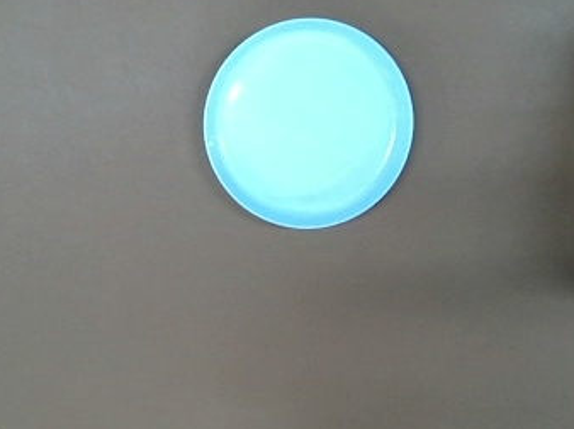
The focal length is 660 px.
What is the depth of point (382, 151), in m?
0.595
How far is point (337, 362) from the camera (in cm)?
64.1
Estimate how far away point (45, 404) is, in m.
0.667
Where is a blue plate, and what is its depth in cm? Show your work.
Location: (308, 112)
Opposite edges: (204, 123), (413, 123)
Span in pixels = 413 − 204 = 209 px
True span ≈ 18.6 cm
Distance from the camera = focal length × true span / span in pixels = 660 × 18.6 / 209 = 58.7 cm
